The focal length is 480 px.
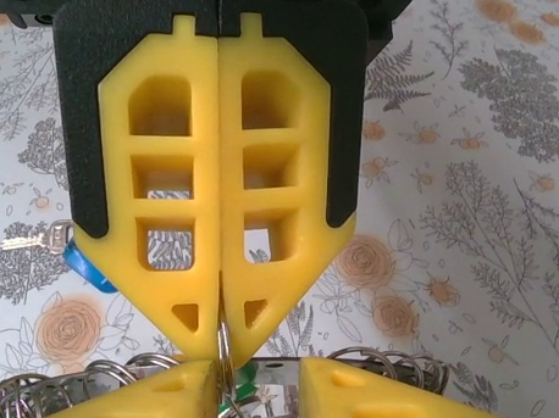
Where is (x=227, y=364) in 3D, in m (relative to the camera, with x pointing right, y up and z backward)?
(-0.010, -0.030, -0.093)

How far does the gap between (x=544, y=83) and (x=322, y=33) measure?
430 millimetres

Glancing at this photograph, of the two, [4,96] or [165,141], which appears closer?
[165,141]

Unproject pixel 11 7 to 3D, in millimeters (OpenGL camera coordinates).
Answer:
(-58, 44, -99)

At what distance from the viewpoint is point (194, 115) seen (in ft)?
0.26

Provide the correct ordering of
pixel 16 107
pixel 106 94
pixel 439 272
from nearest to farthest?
pixel 106 94
pixel 439 272
pixel 16 107

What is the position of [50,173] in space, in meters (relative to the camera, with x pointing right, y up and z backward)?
(-0.170, 0.026, -0.342)

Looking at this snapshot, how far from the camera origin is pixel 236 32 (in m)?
0.08

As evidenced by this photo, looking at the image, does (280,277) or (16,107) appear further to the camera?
(16,107)

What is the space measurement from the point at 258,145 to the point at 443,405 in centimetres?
5.0

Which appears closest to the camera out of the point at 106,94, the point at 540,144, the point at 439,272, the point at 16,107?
the point at 106,94

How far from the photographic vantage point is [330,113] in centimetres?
8.5

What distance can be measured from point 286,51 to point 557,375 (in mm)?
305

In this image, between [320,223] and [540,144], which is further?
[540,144]

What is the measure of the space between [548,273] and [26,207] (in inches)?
14.43

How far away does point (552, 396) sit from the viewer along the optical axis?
29.3cm

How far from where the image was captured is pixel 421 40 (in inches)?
17.83

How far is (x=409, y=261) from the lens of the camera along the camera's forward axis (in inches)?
13.05

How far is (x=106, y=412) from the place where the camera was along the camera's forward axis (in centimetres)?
7.0

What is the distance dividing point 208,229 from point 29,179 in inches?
12.06

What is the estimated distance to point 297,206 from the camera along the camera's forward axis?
0.288 ft

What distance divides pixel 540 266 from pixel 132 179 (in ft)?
1.09

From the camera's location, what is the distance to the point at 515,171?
1.248ft
